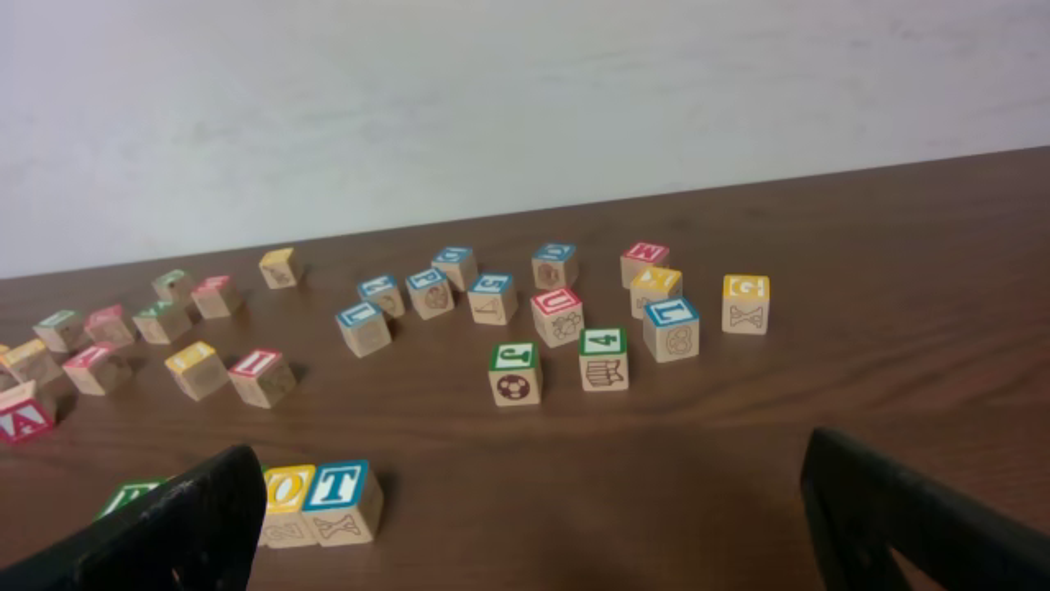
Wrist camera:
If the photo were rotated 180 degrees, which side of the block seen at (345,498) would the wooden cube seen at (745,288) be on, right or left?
Left
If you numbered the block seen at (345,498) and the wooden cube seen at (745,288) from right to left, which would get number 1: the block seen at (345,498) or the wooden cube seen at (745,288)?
The wooden cube
